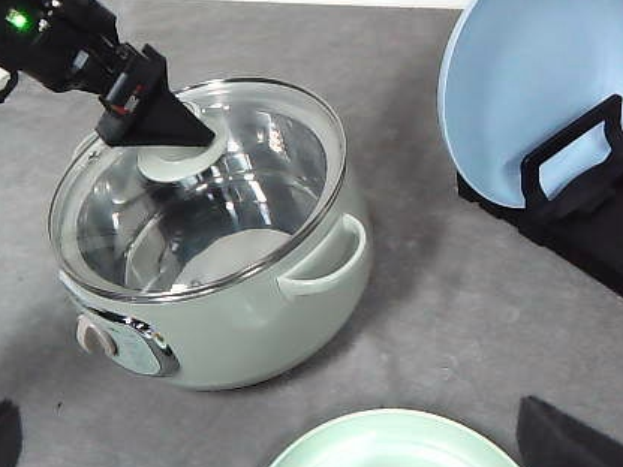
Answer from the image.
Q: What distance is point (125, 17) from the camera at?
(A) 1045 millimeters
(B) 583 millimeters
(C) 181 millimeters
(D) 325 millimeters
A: A
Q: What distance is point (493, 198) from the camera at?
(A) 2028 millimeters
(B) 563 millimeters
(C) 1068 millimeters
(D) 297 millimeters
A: B
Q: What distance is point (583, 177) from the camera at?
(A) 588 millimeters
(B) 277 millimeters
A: A
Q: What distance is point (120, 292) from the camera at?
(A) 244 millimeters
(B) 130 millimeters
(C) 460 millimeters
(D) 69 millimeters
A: C
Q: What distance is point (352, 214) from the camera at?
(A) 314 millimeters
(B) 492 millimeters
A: B
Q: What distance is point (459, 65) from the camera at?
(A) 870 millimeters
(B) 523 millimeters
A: B
